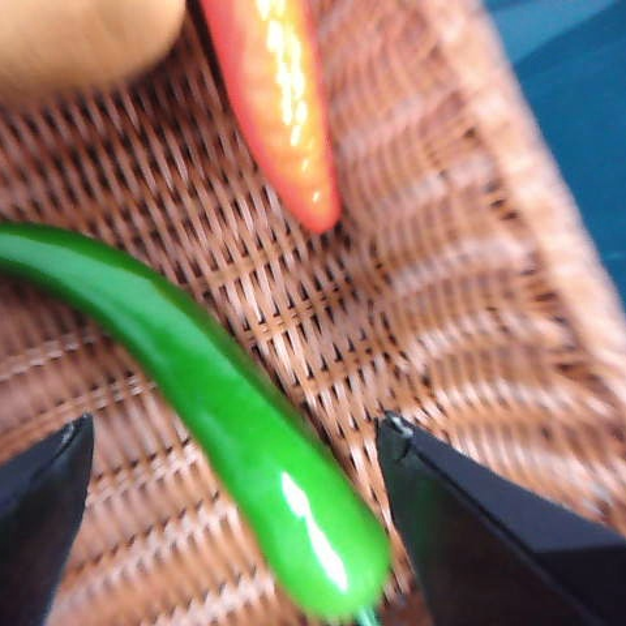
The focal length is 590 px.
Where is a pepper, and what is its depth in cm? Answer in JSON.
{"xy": [264, 38], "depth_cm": 16.1}
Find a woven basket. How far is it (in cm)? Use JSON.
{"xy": [455, 307], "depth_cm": 17.5}
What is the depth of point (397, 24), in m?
0.16
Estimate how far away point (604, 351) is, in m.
0.15
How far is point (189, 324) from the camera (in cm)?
15.6
